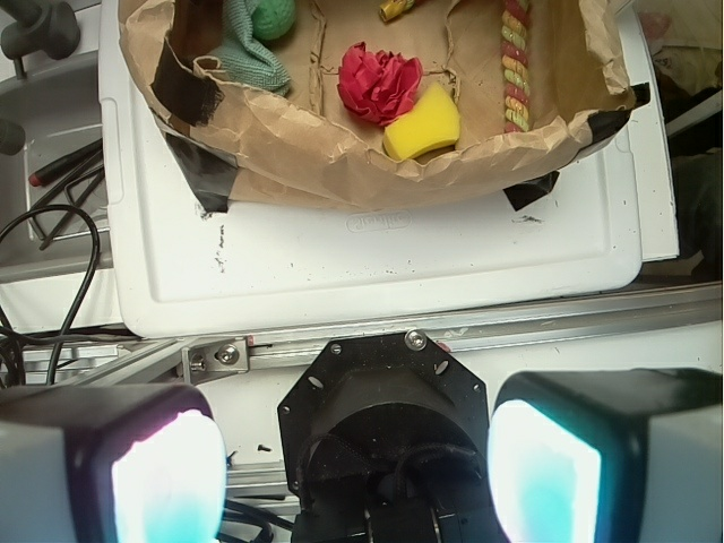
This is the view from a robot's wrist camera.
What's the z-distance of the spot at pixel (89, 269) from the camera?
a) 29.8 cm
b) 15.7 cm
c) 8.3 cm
a) 29.8 cm
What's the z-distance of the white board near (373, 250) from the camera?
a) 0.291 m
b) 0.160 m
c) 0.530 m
a) 0.291 m
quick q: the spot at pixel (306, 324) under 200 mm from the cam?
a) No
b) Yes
a) No
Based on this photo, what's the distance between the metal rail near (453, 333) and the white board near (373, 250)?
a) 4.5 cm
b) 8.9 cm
b) 8.9 cm
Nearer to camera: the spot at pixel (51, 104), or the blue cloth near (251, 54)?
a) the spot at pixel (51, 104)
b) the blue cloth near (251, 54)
b) the blue cloth near (251, 54)
